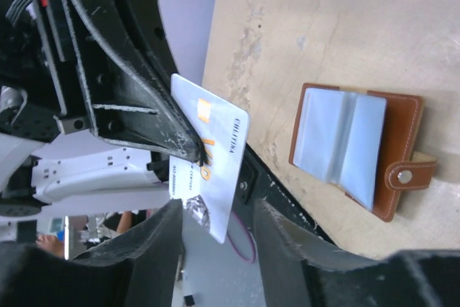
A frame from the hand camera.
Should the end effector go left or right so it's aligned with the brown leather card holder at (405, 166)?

right

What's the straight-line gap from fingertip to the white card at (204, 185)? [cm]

1.4

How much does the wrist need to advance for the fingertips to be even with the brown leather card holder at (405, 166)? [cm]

4.8

